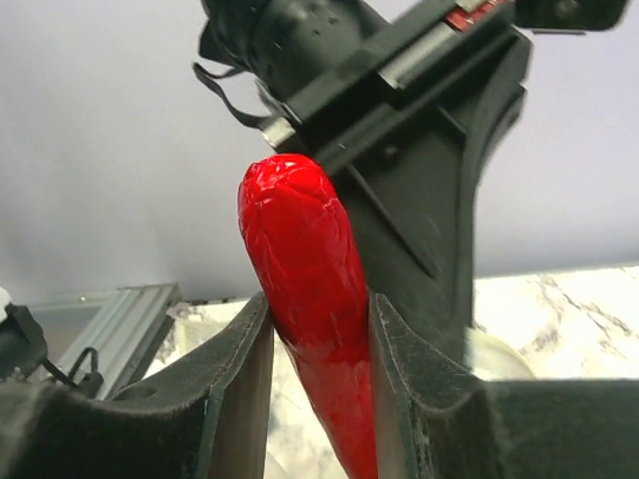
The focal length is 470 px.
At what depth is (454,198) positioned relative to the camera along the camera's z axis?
0.156m

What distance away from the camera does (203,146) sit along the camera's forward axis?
0.601 metres

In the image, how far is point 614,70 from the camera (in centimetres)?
52.5

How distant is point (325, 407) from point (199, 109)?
50.8 cm

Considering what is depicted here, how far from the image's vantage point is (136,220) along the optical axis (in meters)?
0.656

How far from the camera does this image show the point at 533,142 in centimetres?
56.8

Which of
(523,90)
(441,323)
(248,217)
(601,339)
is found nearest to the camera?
(248,217)

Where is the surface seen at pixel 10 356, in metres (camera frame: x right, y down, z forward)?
(-0.253, 0.096, 0.389)

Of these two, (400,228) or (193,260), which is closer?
(400,228)

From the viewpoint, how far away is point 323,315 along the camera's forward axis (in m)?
0.127

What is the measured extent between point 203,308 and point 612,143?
0.575 metres

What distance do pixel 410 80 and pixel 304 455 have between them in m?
0.344

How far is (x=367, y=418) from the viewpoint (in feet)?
0.478

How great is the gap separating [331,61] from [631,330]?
468 millimetres

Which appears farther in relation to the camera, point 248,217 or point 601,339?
point 601,339

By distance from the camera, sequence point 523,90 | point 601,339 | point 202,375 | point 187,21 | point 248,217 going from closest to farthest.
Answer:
point 202,375 < point 248,217 < point 523,90 < point 601,339 < point 187,21

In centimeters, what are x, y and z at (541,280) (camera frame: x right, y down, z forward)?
(28.3, 5.2, 57.4)

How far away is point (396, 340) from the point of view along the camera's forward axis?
10.0 cm

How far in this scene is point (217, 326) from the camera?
1.941 ft

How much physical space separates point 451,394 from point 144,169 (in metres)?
0.617

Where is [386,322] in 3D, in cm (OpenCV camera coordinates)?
(1.7, 2.0, 11.3)

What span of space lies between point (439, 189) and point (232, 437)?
0.349ft

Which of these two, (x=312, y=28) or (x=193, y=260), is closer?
(x=312, y=28)
